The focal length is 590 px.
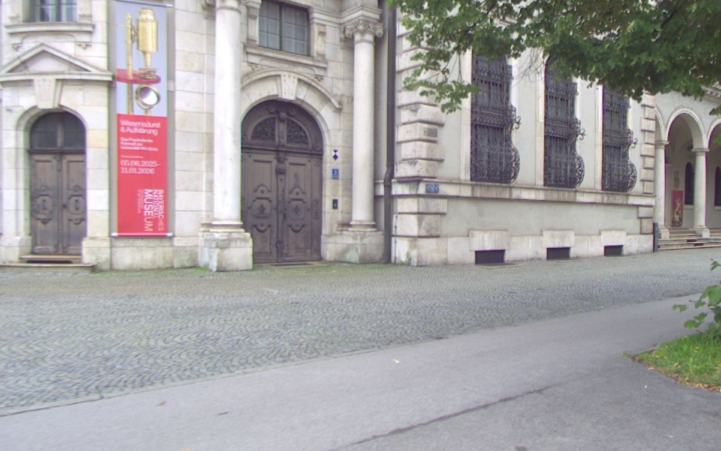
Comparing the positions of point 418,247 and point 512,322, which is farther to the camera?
point 418,247

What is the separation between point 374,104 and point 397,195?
97.9 inches

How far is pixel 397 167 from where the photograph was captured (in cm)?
1501

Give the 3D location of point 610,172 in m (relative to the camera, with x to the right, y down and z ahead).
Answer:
(8.58, -1.74, 19.74)

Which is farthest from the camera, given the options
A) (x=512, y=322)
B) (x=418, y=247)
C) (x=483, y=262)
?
(x=483, y=262)

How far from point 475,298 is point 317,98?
7687 mm

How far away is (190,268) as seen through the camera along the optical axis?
43.6 feet

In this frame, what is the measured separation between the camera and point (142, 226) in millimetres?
13349

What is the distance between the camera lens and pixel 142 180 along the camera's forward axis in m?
13.3

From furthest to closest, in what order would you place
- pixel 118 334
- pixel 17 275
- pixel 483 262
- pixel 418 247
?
pixel 483 262
pixel 418 247
pixel 17 275
pixel 118 334

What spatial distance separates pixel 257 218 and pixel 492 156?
681cm

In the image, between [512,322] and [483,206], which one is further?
[483,206]

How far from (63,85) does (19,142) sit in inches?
63.5

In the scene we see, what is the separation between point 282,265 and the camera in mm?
14142

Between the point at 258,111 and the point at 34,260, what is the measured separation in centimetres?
582

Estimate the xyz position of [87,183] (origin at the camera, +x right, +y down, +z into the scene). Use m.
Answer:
(-5.76, -0.86, 13.22)

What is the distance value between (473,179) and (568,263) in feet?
12.1

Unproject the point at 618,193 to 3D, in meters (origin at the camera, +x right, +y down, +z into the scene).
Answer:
(8.63, -1.02, 19.23)

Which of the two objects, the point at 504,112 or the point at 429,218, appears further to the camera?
the point at 504,112

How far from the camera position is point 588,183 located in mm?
18418

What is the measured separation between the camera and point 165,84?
44.0 feet

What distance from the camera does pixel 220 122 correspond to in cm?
1312

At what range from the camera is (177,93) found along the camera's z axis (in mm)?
13511
